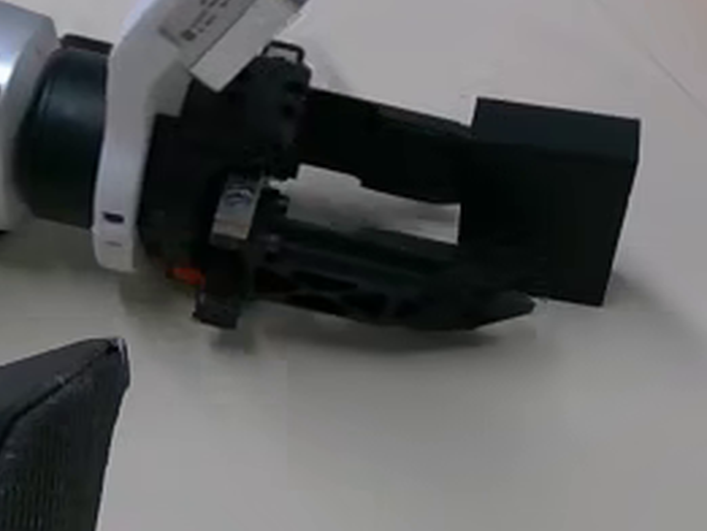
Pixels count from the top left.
range to the box at x=556, y=199 (meters) ... 0.276
range to the spot at pixel x=605, y=9 (meters) ... 0.436
range to the spot at pixel x=478, y=467 (meters) ... 0.265
range to the spot at pixel x=632, y=98 (meters) ... 0.389
